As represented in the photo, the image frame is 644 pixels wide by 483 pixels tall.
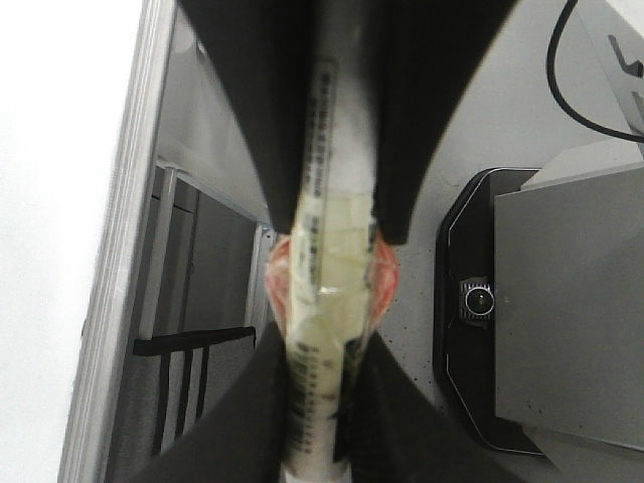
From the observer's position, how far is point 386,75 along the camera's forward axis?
0.074 m

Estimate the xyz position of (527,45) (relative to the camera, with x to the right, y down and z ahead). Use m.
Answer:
(0.455, -0.389, 1.110)

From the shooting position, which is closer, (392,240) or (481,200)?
(392,240)

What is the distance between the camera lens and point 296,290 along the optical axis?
0.089m

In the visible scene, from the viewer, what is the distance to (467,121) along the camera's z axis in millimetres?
1099

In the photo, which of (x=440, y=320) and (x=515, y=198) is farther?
(x=440, y=320)

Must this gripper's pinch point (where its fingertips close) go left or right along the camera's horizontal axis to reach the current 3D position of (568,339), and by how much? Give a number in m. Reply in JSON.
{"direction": "right", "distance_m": 0.308}

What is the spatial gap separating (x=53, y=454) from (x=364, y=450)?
22.3 centimetres

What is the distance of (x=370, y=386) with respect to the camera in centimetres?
8.6

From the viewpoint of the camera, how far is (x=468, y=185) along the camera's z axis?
40.11 inches

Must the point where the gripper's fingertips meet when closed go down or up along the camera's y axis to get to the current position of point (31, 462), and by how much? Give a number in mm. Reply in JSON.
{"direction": "down", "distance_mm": 82}

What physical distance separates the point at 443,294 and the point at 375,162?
91.4cm

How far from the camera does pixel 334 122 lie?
3.05 inches

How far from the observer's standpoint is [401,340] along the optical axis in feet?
3.408

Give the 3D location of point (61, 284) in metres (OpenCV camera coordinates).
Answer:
(-0.131, 0.032, 0.252)

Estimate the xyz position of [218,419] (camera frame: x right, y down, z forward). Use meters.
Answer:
(-0.015, 0.029, 0.073)

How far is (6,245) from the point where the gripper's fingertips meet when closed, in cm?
19.2

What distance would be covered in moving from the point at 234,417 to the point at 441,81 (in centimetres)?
5.7

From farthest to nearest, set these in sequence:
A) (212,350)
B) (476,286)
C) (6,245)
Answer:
(476,286), (212,350), (6,245)

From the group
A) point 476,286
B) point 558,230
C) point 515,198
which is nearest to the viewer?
point 558,230

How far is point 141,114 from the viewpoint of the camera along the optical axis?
28.4 cm

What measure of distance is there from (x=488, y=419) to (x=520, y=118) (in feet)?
2.042

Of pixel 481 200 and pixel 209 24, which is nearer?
pixel 209 24

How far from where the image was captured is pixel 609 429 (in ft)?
1.787

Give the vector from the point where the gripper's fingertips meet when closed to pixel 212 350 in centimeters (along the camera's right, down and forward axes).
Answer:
(-10.8, 9.4, 37.4)

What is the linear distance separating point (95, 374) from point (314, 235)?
222 millimetres

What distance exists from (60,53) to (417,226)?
0.890 meters
